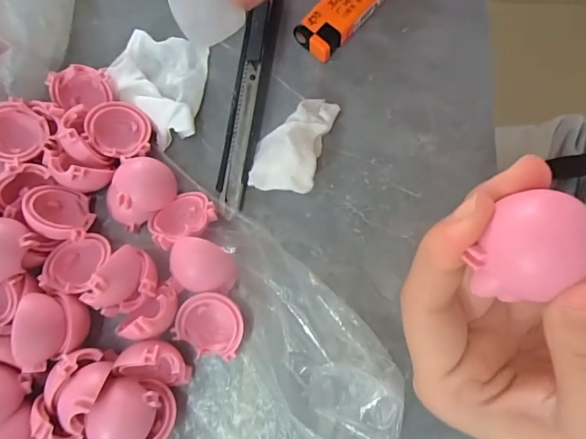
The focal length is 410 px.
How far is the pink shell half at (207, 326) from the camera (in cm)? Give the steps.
Edges: (171, 329), (244, 328)
True size: about 3.3 cm
Size in pixels = sqrt((244 - 171)^2 + (329 - 328)^2) = 73 px
Depth = focal length * true size / size in pixels = 410 * 3.3 / 73 = 18.5 cm
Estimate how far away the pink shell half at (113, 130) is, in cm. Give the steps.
Edges: (83, 128), (151, 128)
True size: about 3.4 cm
Size in pixels = 151 - 83 = 68 px
Depth = focal length * true size / size in pixels = 410 * 3.4 / 68 = 20.5 cm
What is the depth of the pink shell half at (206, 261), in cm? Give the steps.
Edges: (169, 265), (236, 266)
True size: about 3.0 cm
Size in pixels = sqrt((236 - 169)^2 + (266 - 265)^2) = 67 px
Depth = focal length * true size / size in pixels = 410 * 3.0 / 67 = 18.4 cm
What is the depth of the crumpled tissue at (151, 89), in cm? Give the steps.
Edges: (161, 40), (161, 151)
True size: about 5.7 cm
Size in pixels = 151 - 40 = 111 px
Depth = focal length * true size / size in pixels = 410 * 5.7 / 111 = 21.1 cm
